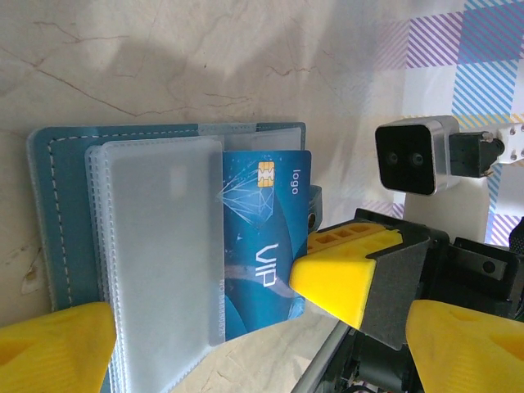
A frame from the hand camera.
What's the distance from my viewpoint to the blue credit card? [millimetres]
139 mm
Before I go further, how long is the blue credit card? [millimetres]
83 mm
